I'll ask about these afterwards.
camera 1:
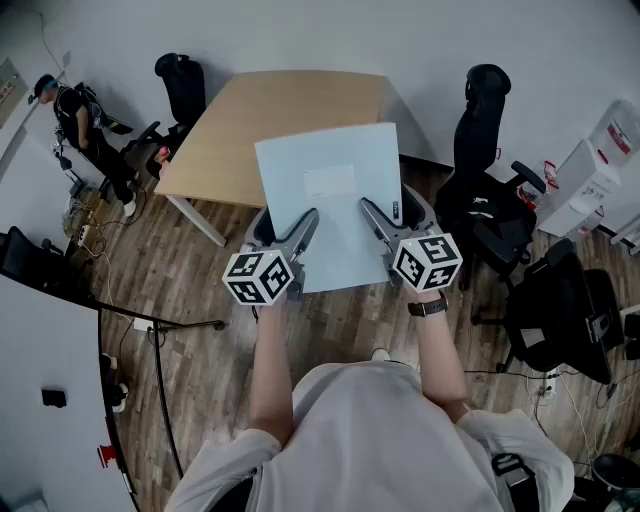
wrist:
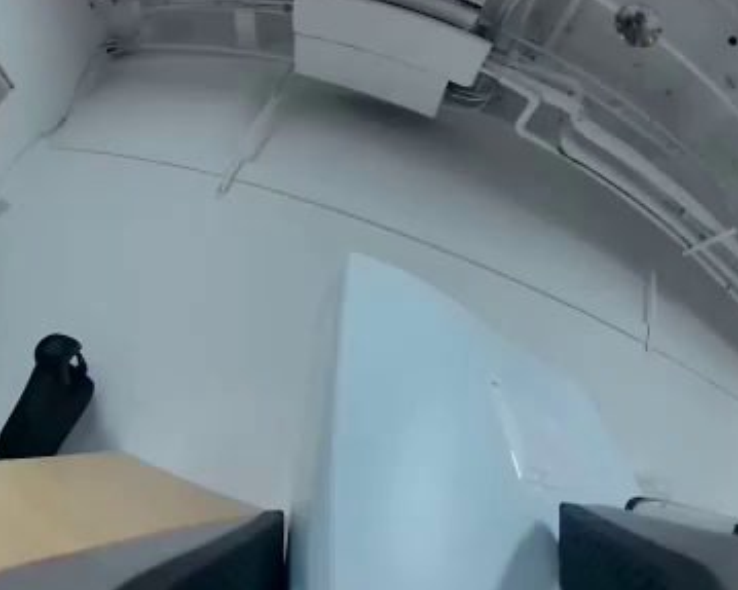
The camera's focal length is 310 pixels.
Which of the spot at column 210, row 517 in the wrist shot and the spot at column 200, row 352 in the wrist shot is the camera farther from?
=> the spot at column 200, row 352 in the wrist shot
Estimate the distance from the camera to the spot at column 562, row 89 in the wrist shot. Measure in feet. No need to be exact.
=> ~5 ft
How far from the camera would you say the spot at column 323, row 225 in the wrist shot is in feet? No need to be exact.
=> ~5 ft
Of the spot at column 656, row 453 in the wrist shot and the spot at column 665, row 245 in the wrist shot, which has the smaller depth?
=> the spot at column 656, row 453 in the wrist shot
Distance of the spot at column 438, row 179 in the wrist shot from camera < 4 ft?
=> no
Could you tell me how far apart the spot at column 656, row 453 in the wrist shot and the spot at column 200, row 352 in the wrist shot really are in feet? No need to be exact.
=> ~9 ft
